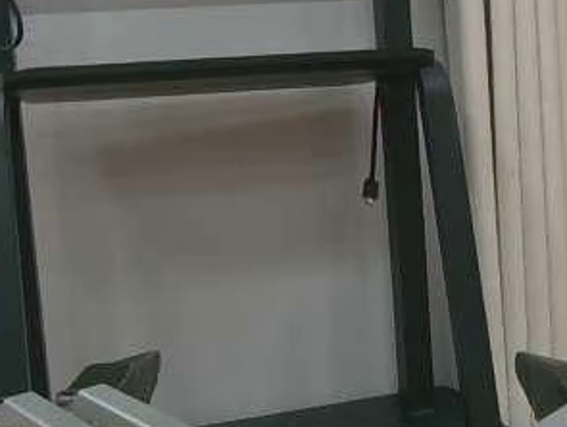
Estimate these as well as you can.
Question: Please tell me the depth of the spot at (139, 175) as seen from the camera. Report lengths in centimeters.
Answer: approx. 109.3 centimeters

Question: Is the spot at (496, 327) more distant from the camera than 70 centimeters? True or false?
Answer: true

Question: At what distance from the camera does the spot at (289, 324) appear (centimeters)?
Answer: approx. 115.9 centimeters

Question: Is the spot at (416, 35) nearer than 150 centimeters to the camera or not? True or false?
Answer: true

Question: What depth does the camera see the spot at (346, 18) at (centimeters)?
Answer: approx. 112.8 centimeters

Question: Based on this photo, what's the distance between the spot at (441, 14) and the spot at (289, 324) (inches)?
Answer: approx. 20.9 inches

